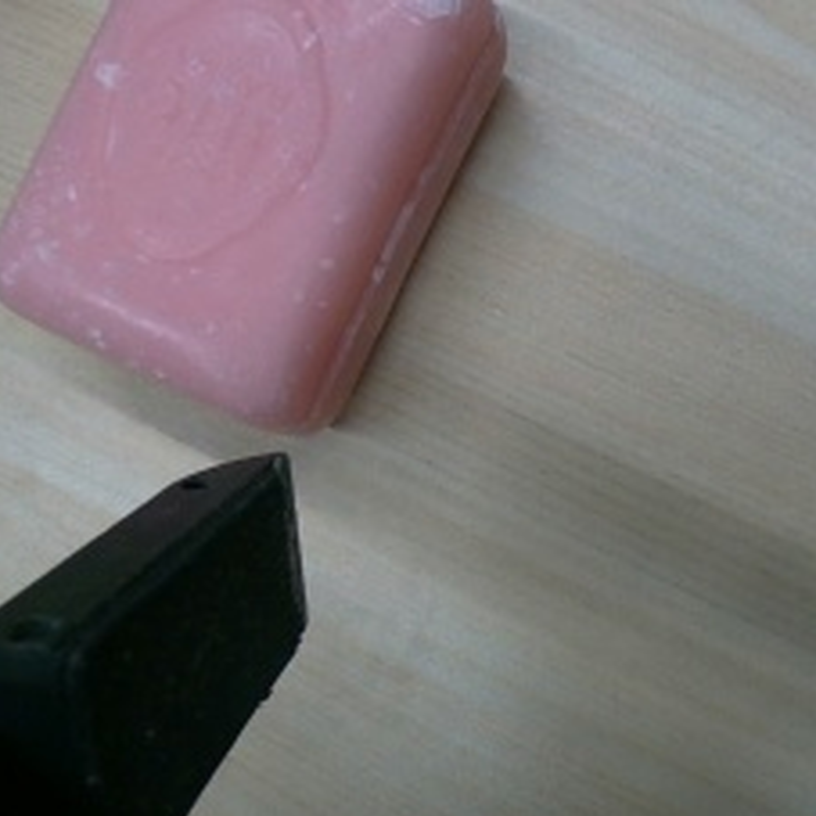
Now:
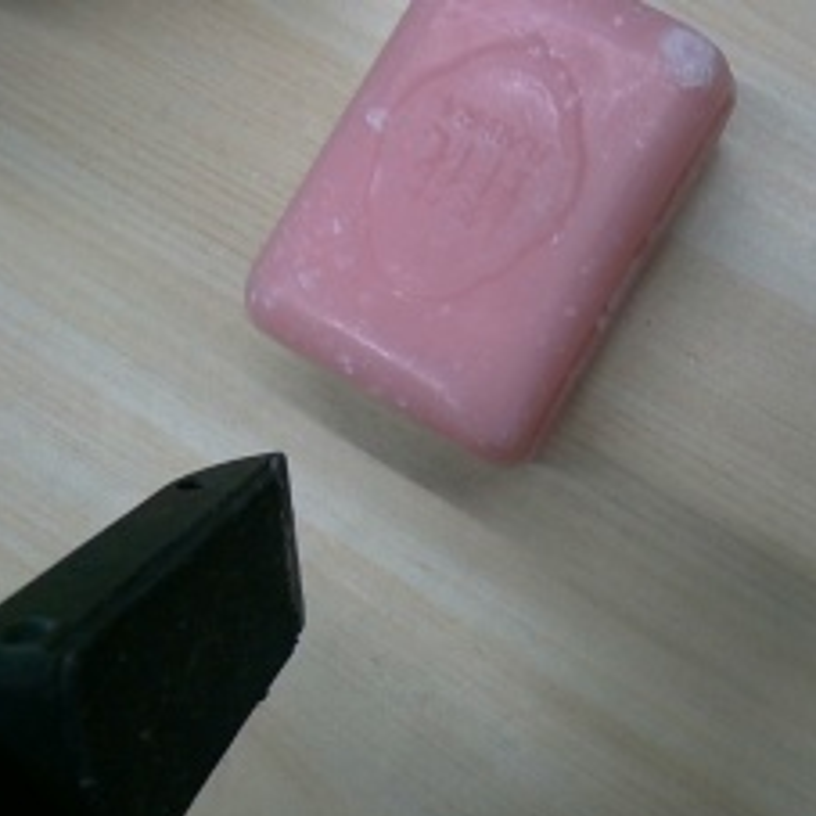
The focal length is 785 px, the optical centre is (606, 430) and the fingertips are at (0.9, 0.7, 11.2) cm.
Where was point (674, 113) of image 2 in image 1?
[421, 45]
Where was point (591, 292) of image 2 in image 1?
[350, 242]
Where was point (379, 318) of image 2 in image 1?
[125, 285]
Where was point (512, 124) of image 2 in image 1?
[249, 69]
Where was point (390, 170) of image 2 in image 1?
[124, 129]
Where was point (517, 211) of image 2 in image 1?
[262, 161]
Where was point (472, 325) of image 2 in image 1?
[223, 285]
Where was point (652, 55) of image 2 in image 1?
out of view
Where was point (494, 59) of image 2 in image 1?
[227, 2]
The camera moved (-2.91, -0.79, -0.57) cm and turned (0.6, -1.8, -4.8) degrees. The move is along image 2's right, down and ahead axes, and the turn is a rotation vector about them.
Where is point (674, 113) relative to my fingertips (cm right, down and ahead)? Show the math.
Match in image 1: (421, 45)
Lens distortion: small
Corrected for the turn = (421, 45) rotated by (-0.6, 1.8, 4.8) degrees = (480, 45)
Shift in x = 480 - 674 = -194 px
Pixels from centre = 480 - 606 = -126 px
Depth = (focal length · move right - pixels from centre · move ahead) / shift = (785 · (-2.91) - (-126) · (-0.57)) / (-194) = (-2284.35 - 71.82) / (-194) = -2356.17 / (-194) = 12.1 cm
Right of the camera = (x - centre x) · depth / focal length = (674 - 606) · 12.1 / 785 = 1.0 cm
Down from the camera = (y - centre y) · depth / focal length = (113 - 430) · 12.1 / 785 = -4.9 cm
From the fingertips = (right, down, depth) - fingertips = (1.0, -4.9, 12.1) - (0.9, 0.7, 11.2) = (0.1, -5.6, 0.9) cm
Between the fingers? no
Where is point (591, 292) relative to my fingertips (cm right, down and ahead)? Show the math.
Match in image 1: (350, 242)
Lens distortion: small
Corrected for the turn = (350, 242) rotated by (-0.6, 1.8, 4.8) degrees = (394, 233)
Shift in x = 394 - 591 = -197 px
Pixels from centre = 394 - 606 = -212 px
Depth = (focal length · move right - pixels from centre · move ahead) / shift = (785 · (-2.91) - (-212) · (-0.57)) / (-197) = (-2284.35 - 120.84) / (-197) = -2405.19 / (-197) = 12.2 cm
Right of the camera = (x - centre x) · depth / focal length = (591 - 606) · 12.2 / 785 = -0.2 cm
Down from the camera = (y - centre y) · depth / focal length = (292 - 430) · 12.2 / 785 = -2.1 cm
From the fingertips = (right, down, depth) - fingertips = (-0.2, -2.1, 12.2) - (0.9, 0.7, 11.2) = (-1.1, -2.8, 1.0) cm
Between the fingers? no
